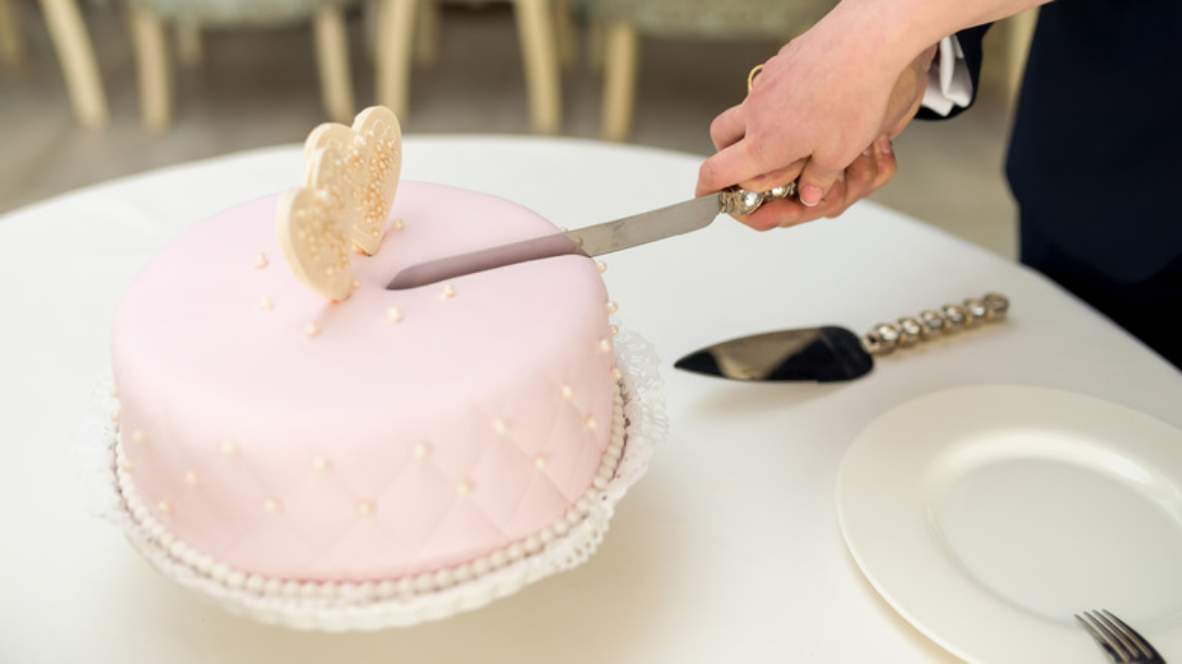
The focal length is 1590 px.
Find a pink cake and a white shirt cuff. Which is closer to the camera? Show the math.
Pink cake: pixel (362, 414), depth: about 79.2 cm
White shirt cuff: pixel (947, 79), depth: about 117.1 cm
Comparison: 79.2 < 117.1
Closer to the camera: pink cake
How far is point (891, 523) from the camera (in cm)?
94.3
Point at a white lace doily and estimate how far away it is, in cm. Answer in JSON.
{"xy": [375, 596], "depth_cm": 82.0}
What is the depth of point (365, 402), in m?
0.80
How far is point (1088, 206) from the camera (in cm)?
130.6
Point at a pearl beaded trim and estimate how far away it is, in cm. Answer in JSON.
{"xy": [365, 510], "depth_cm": 80.5}
